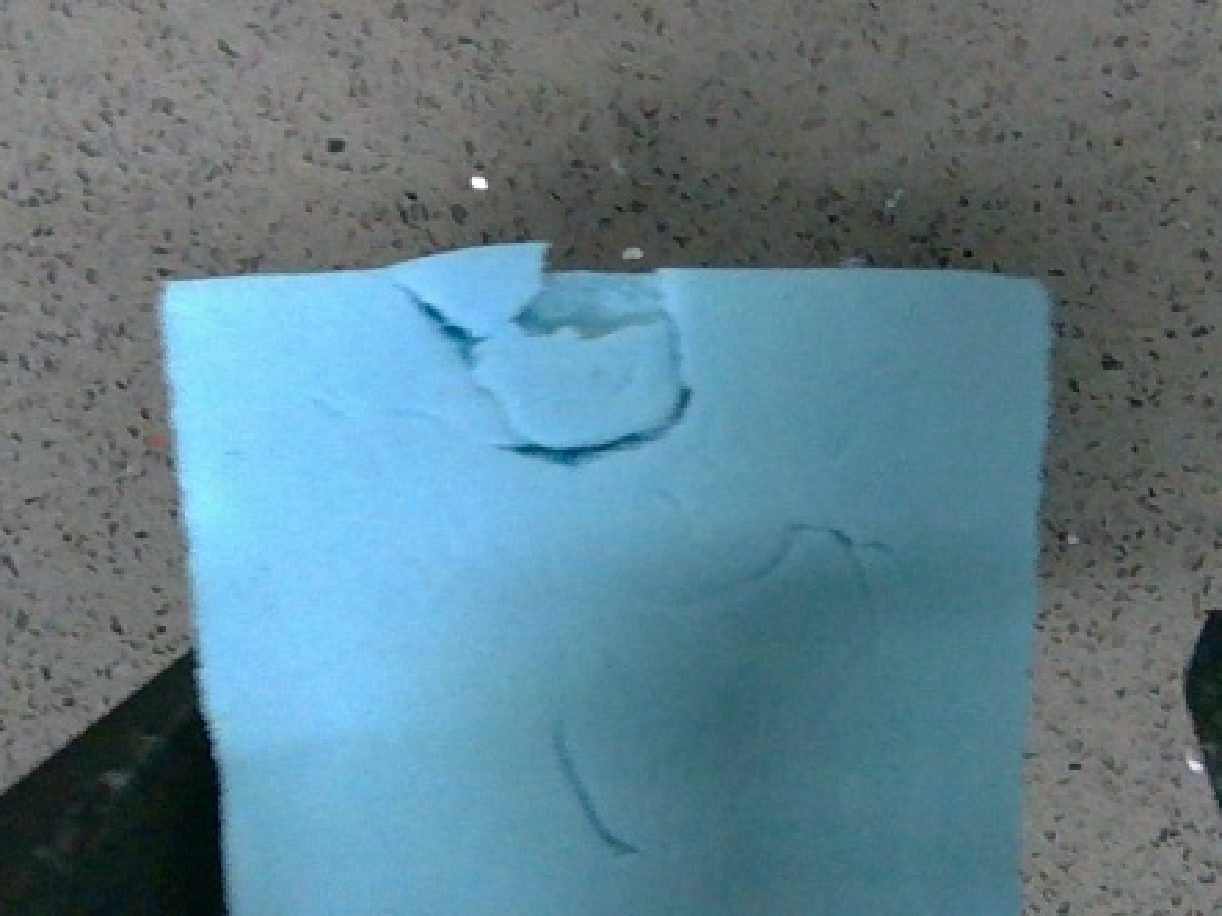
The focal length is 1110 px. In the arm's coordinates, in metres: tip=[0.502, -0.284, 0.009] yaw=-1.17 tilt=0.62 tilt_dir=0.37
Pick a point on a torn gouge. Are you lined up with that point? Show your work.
Torn gouge: at (577, 365)
Spot straight below the gripper: (738, 649)
Offset right in the picture ≈ -0.015 m
Offset up in the picture ≈ 0.021 m
Picture right, in the arm's axes = (cos(yaw), sin(yaw)) = (cos(-1.17), sin(-1.17)) = (0.390, -0.921)
Picture up, in the arm's axes = (-sin(yaw), cos(yaw)) = (0.921, 0.390)
Move = offset right × picture right + offset up × picture up = -0.015 × (0.390, -0.921) + 0.021 × (0.921, 0.390) = (0.013, 0.022) m
New position = tip + move = (0.502, -0.284) + (0.013, 0.022) = (0.515, -0.262) m
Length of the move = √(0.013² + 0.022²) = 0.026 m
Lined up (within 0.02 m)? 0.026 ≥ 0.02, so no
